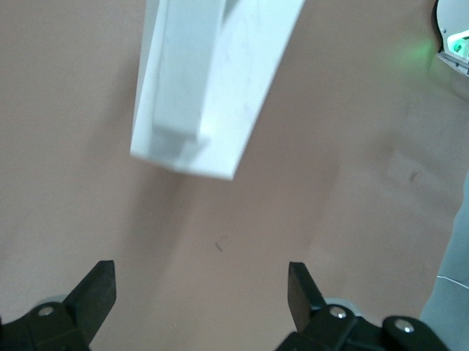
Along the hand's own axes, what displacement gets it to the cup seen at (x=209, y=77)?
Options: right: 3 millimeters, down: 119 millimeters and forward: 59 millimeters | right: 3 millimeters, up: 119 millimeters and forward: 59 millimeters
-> right: 3 millimeters, up: 119 millimeters and forward: 59 millimeters
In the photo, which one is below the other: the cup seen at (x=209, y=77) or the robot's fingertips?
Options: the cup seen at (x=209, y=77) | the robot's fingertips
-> the robot's fingertips
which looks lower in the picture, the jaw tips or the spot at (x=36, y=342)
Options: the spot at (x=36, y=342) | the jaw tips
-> the spot at (x=36, y=342)
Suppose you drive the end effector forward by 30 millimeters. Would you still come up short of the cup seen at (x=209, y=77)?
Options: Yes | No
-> Yes
